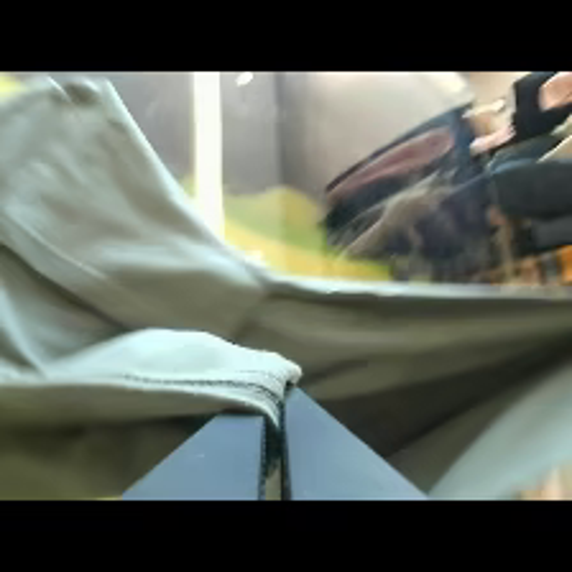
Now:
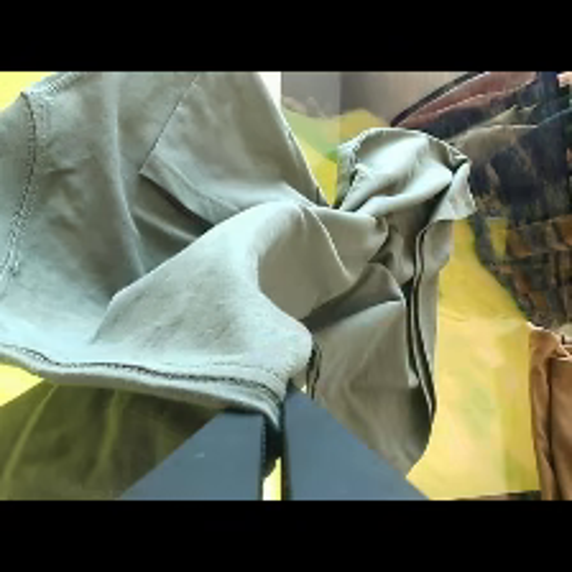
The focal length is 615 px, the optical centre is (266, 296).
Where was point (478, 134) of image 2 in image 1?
[406, 197]
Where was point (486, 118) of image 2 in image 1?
[412, 183]
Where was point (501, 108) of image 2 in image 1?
[426, 173]
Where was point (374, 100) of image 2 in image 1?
[303, 173]
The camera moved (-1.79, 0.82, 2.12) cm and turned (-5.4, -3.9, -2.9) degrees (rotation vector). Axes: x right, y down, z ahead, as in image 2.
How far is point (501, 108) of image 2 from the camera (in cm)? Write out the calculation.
In image 1: (426, 173)
Lens distortion: small
With the camera's turn undone = (426, 173) rotated by (5.4, 3.9, 2.9) degrees = (484, 118)
Disparity in x = 484 − 501 = -17 px
Pixels from centre = 484 − 266 = 218 px
Depth = (focal length × move right − pixels from centre × move ahead) / disparity = (615 × (-1.79) − 218 × 2.12) / (-17) = (-1100.85 − 462.16) / (-17) = -1563.01 / (-17) = 91.9 cm
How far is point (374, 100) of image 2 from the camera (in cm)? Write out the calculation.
In image 1: (303, 173)
Lens distortion: small
With the camera's turn undone = (303, 173) rotated by (5.4, 3.9, 2.9) degrees = (355, 113)
Disparity in x = 355 − 374 = -19 px
Pixels from centre = 355 − 266 = 89 px
Depth = (focal length × move right − pixels from centre × move ahead) / disparity = (615 × (-1.79) − 89 × 2.12) / (-19) = (-1100.85 − 188.68) / (-19) = -1289.53 / (-19) = 67.9 cm
